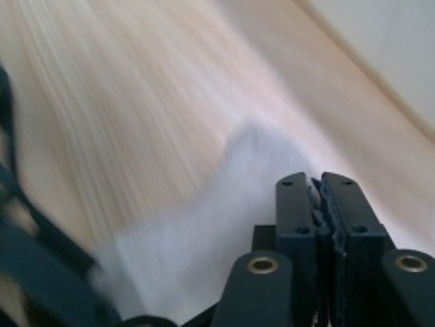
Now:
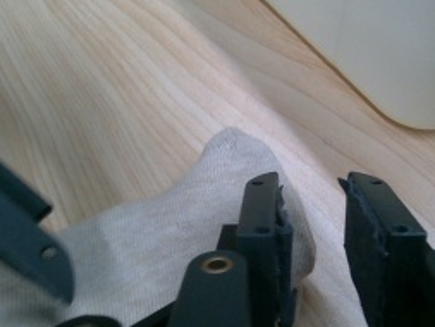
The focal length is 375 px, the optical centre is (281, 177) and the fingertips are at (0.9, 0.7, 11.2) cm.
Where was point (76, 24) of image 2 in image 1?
[117, 23]
